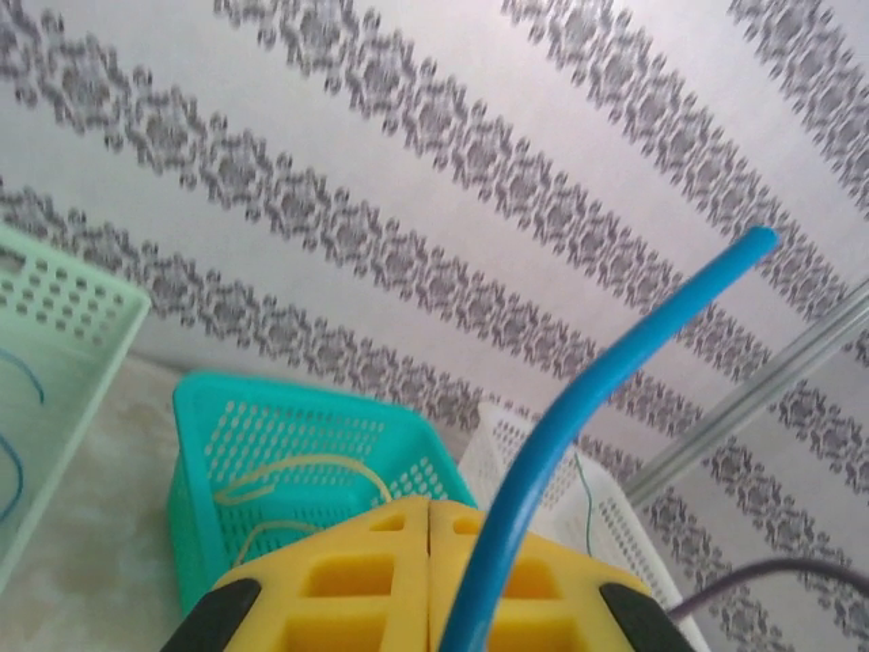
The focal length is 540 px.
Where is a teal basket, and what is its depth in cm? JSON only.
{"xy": [239, 424], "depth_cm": 42.2}
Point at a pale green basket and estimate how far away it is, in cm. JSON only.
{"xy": [71, 319], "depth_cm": 44.4}
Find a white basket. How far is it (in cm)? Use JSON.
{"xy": [619, 539], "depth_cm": 68.3}
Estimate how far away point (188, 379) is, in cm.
37.6
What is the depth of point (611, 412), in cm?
80.6
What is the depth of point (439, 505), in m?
0.086
